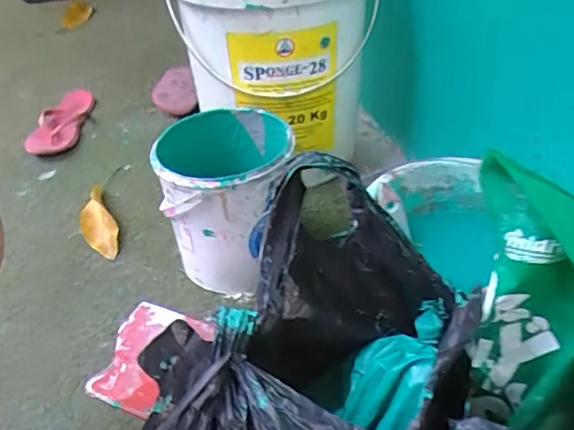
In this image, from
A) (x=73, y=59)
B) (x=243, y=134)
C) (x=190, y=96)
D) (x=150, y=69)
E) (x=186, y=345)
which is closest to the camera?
(x=186, y=345)

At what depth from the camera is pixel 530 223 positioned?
380mm

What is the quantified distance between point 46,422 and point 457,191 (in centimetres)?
56.2

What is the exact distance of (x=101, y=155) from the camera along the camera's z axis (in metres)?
1.07

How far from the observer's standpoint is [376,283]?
1.723ft

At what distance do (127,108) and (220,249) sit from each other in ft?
2.17

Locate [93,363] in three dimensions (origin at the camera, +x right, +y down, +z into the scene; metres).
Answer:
(-0.240, 0.185, 0.690)

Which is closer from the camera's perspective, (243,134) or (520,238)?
(520,238)

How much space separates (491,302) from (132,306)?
0.51 metres

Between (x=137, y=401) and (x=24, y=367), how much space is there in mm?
168

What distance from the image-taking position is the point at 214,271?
74.3cm

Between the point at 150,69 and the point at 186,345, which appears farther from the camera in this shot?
the point at 150,69

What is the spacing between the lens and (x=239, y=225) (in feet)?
2.26

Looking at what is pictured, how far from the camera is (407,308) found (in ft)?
1.72

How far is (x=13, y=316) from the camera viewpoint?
761 millimetres

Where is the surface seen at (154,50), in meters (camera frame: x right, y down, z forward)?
(-0.317, -0.393, 1.328)

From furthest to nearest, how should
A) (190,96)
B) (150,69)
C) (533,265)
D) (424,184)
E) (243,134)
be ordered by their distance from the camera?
(150,69), (190,96), (243,134), (424,184), (533,265)

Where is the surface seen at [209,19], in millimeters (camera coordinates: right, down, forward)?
(-105, -266, 756)

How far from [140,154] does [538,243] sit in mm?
834

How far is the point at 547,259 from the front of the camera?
382 millimetres

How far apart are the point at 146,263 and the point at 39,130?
0.47 meters

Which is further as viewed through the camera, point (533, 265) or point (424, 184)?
point (424, 184)

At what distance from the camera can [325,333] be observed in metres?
0.52
